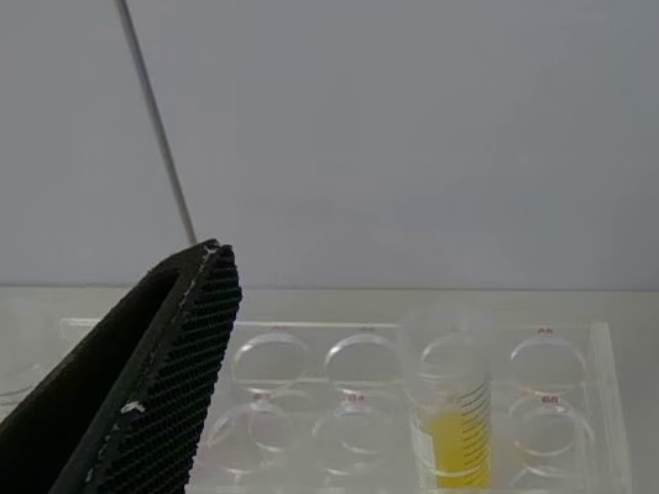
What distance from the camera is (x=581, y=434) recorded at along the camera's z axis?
324 millimetres

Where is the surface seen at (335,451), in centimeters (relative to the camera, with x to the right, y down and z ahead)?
(0.4, 8.8, 34.7)

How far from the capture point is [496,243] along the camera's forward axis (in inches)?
16.74

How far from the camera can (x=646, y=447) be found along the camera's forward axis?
0.351 m

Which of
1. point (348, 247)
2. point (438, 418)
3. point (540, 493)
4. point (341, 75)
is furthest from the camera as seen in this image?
point (348, 247)

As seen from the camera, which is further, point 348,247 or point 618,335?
point 348,247

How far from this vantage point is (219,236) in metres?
0.450

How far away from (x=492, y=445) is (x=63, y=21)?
25.9 cm

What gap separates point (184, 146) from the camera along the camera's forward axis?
16.34 inches

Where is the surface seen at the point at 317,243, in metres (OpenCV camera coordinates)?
(-0.005, -0.001, 0.443)

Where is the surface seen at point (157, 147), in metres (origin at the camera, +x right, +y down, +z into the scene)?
(-0.081, -0.048, 0.418)

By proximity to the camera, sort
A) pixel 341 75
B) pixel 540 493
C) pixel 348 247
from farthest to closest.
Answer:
1. pixel 348 247
2. pixel 341 75
3. pixel 540 493

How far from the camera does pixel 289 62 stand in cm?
37.6

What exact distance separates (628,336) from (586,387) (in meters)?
0.108

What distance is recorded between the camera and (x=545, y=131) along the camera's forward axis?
0.378 metres

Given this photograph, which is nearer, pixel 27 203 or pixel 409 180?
pixel 409 180

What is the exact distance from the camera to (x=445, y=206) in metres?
0.414

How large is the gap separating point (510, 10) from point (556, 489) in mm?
207

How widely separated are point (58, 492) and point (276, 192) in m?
0.346

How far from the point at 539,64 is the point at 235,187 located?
0.541 ft

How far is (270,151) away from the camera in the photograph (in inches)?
16.07

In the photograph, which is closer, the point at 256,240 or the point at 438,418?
the point at 438,418

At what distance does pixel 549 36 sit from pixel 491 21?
0.026m
